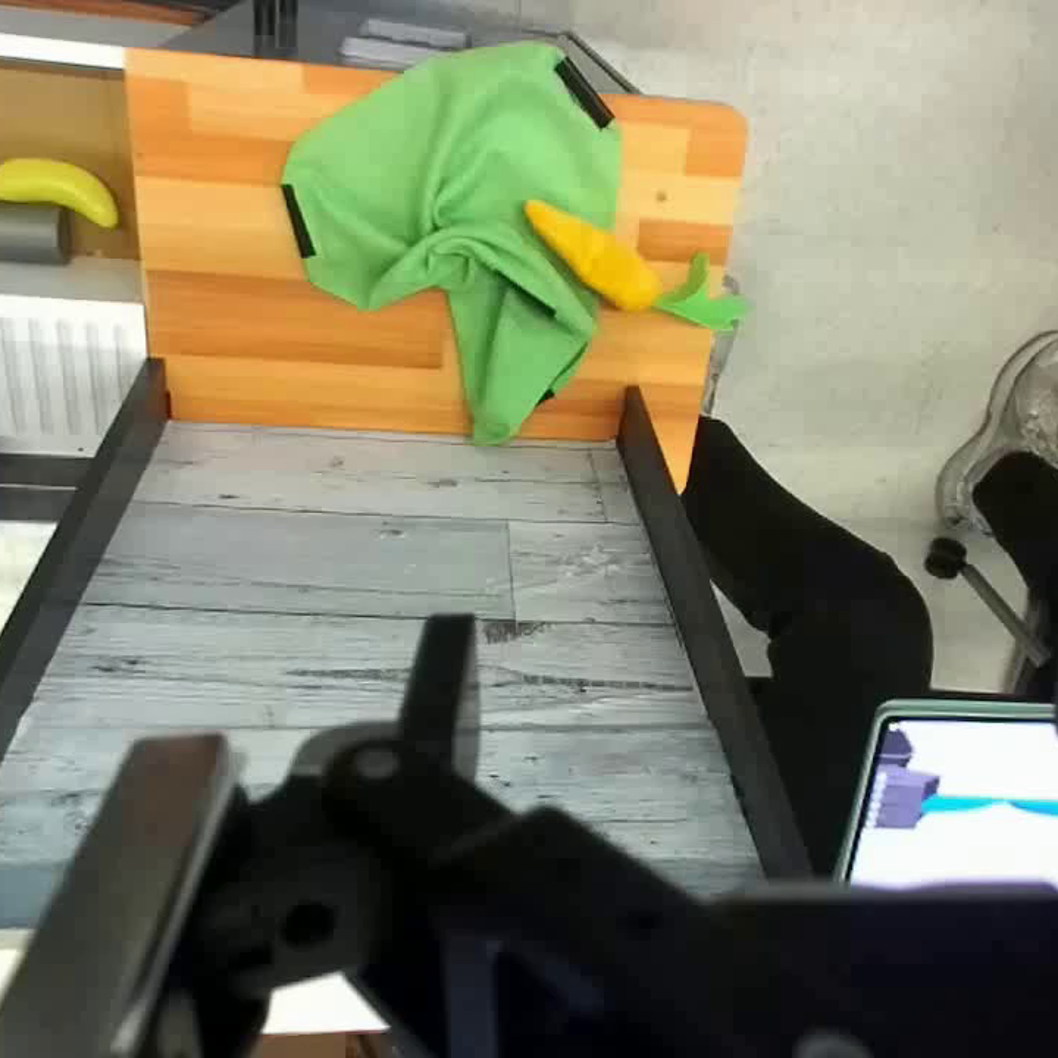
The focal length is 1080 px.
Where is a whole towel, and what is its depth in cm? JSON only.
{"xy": [453, 163], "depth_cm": 64.8}
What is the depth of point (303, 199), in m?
0.664
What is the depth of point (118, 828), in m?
0.104
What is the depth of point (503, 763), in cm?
48.8
